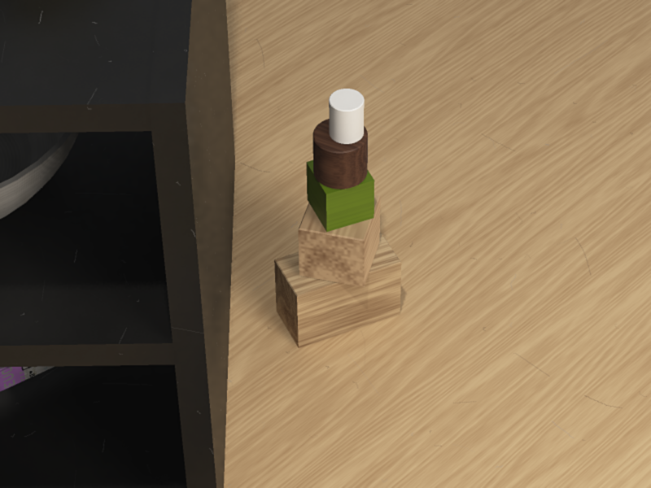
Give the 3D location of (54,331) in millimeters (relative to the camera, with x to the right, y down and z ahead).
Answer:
(-125, 40, 853)

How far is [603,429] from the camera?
3.319 ft

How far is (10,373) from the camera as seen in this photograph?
101.2cm

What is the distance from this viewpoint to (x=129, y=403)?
100.9 cm

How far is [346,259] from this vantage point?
1017 mm

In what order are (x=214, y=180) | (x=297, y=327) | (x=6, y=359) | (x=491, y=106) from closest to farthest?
1. (x=6, y=359)
2. (x=214, y=180)
3. (x=297, y=327)
4. (x=491, y=106)

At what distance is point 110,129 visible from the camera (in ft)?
2.480

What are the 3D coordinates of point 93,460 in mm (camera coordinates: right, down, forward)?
(-123, 115, 981)

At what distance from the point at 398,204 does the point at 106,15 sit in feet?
1.265

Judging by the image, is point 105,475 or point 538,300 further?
point 538,300

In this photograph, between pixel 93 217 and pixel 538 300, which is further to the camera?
pixel 538 300

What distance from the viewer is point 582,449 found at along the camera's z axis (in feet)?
3.288

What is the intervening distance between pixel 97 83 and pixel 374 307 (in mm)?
343

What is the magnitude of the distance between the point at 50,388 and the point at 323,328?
157 millimetres

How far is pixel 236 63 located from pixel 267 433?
0.321 metres

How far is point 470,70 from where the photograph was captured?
1.232 meters

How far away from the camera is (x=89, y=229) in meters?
0.900
